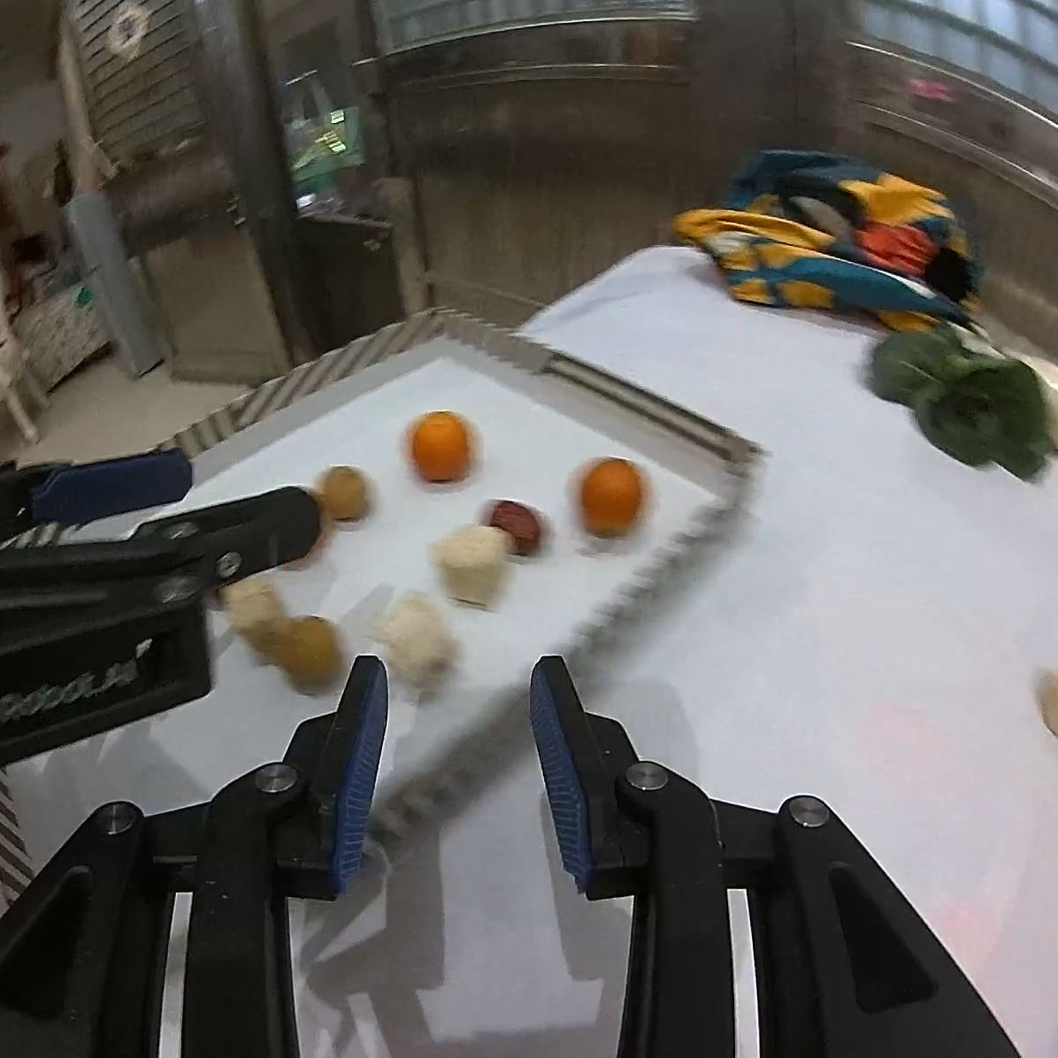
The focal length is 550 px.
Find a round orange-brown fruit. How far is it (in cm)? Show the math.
Location: (614, 485)
Endpoints: (613, 458), (613, 536)
Size in pixels = 536 − 458 = 78 px
Actual size ≈ 3.1 cm
Depth = focal length × actual size ÷ size in pixels = 550 × 3.1 ÷ 78 = 21.9 cm
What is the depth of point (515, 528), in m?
0.216
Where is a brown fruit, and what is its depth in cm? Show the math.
Location: (511, 517)
Endpoints: (497, 501), (540, 548)
Size in pixels = √((540 − 497)² + (548 − 501)²) = 64 px
Actual size ≈ 2.6 cm
Depth = focal length × actual size ÷ size in pixels = 550 × 2.6 ÷ 64 = 22.3 cm
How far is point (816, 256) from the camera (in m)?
0.332
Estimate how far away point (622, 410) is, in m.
0.257
